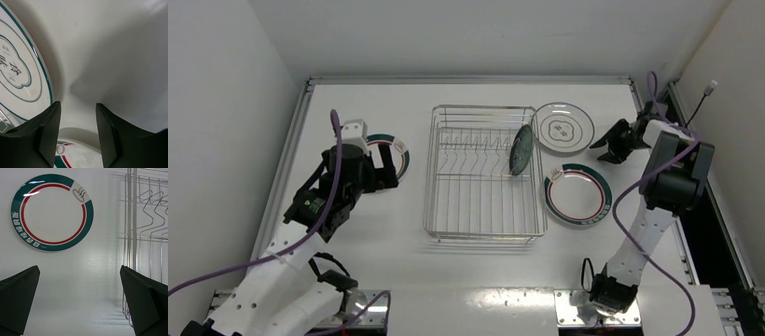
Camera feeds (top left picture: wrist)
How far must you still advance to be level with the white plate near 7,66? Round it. 8 centimeters
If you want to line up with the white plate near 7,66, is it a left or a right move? left
